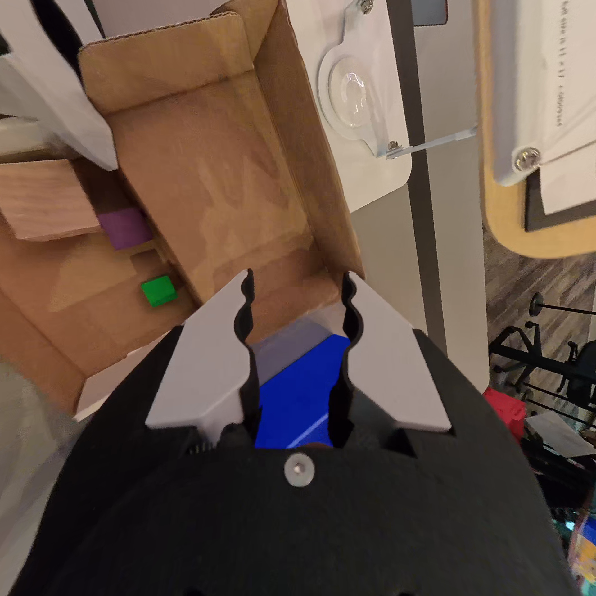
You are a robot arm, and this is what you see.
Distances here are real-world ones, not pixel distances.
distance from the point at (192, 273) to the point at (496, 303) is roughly 2.56 meters
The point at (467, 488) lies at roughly 0.05 meters from the camera.
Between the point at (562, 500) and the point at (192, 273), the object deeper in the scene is the point at (562, 500).
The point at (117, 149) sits 0.15 meters from the camera.
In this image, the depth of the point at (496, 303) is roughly 2.07 meters.
